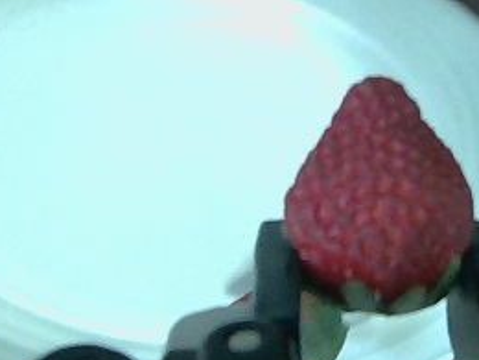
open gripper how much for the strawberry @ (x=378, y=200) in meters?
Approximately 0.028 m.
